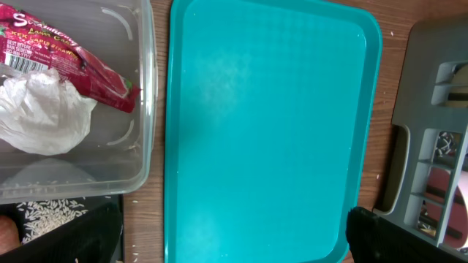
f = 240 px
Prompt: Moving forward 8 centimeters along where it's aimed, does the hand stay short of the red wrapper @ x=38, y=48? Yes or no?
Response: yes

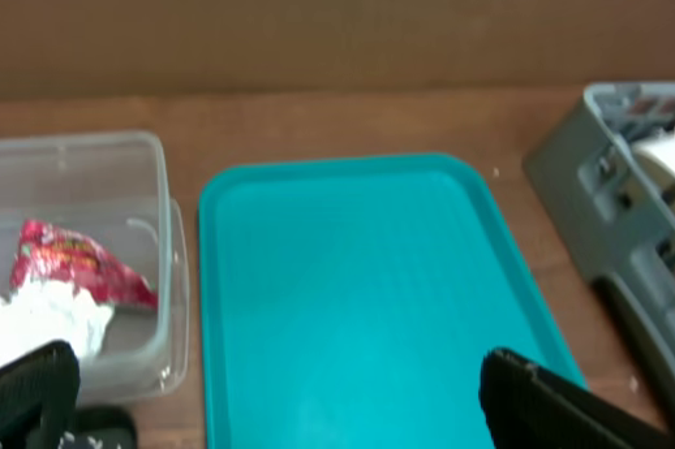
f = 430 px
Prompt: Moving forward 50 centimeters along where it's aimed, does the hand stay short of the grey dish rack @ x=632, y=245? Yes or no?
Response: no

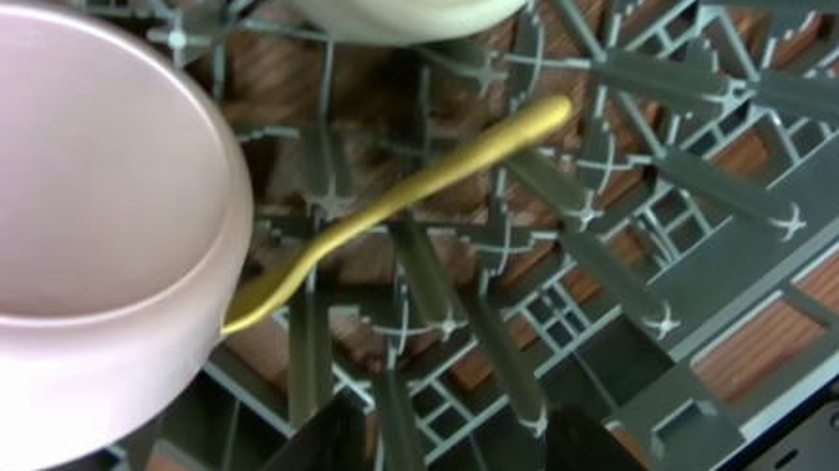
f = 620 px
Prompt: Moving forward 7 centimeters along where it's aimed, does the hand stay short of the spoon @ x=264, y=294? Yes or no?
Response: yes

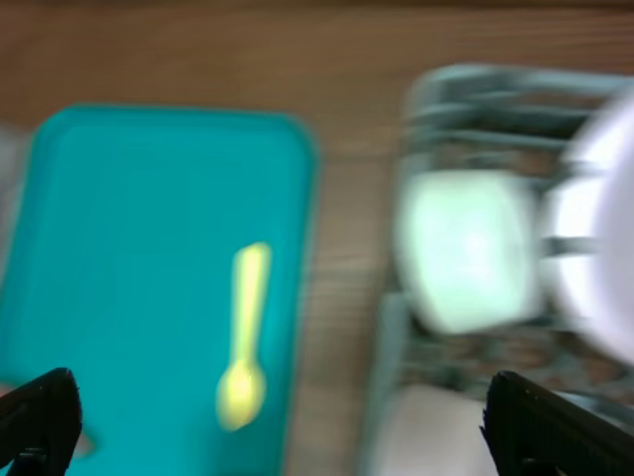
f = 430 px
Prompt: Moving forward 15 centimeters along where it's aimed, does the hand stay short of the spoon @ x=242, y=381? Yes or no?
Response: yes

